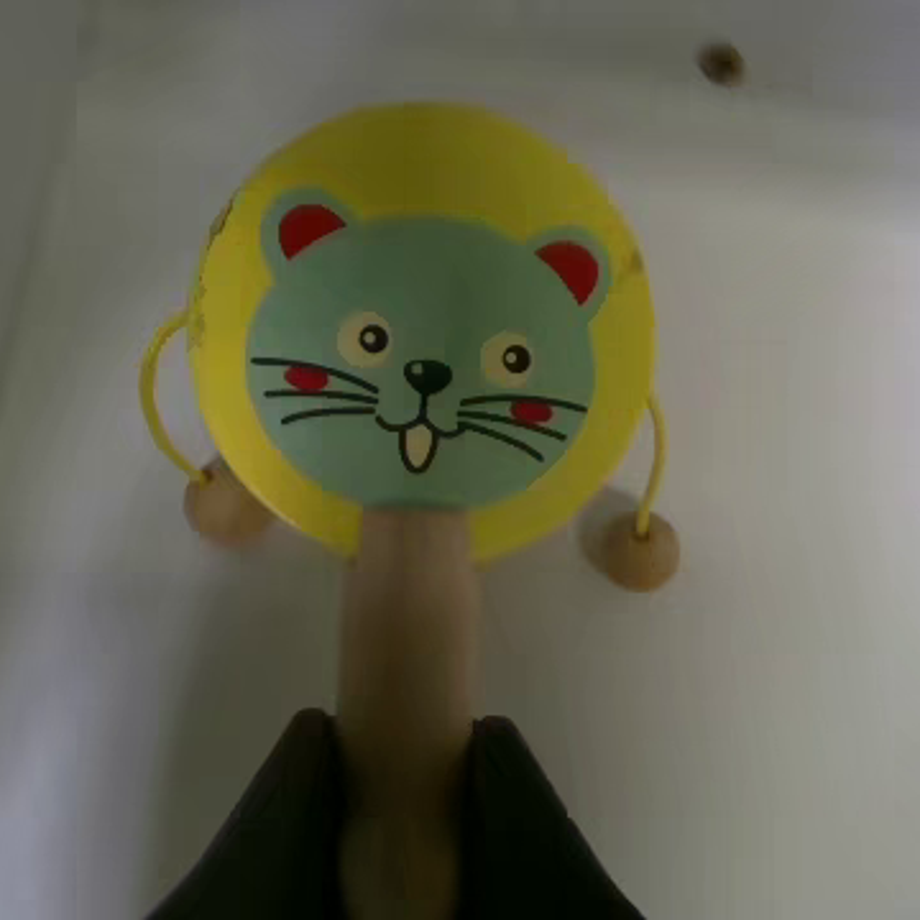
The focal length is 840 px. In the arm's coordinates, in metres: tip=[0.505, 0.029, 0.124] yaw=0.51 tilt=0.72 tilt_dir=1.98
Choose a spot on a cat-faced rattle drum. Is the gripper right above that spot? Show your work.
Cat-faced rattle drum: pixel (417, 384)
Spot straight below the gripper: (402, 724)
Gap right in the picture ≈ 0.000 m
Gap up in the picture ≈ 0.038 m
Picture right, in the arm's axes = (cos(yaw), sin(yaw)) = (cos(0.51), sin(0.51)) = (0.873, 0.488)
Picture up, in the arm's axes = (-sin(yaw), cos(yaw)) = (-0.488, 0.873)
Move = gap right * picture right + gap up * picture up = 0.000 * (0.873, 0.488) + 0.038 * (-0.488, 0.873) = (-0.019, 0.033) m
Target = tip + move = (0.505, 0.029) + (-0.019, 0.033) = (0.486, 0.062) m
Distance to move = sqrt((-0.019)^2 + 0.033^2) = 0.038 m
Lined up (within 0.02 m)? 0.038 >= 0.02, so no
